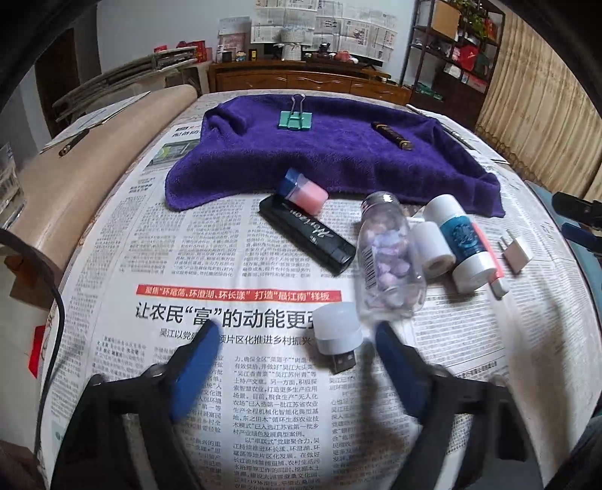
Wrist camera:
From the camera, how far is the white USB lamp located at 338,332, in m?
The depth is 0.104 m.
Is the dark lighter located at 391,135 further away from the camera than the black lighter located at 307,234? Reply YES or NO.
YES
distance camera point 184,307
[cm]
Approximately 12.6 cm.
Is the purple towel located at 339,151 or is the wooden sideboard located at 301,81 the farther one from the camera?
The wooden sideboard is farther.
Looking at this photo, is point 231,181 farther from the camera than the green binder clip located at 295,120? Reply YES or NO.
NO
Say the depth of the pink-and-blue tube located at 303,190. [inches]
Approximately 6.1 in.
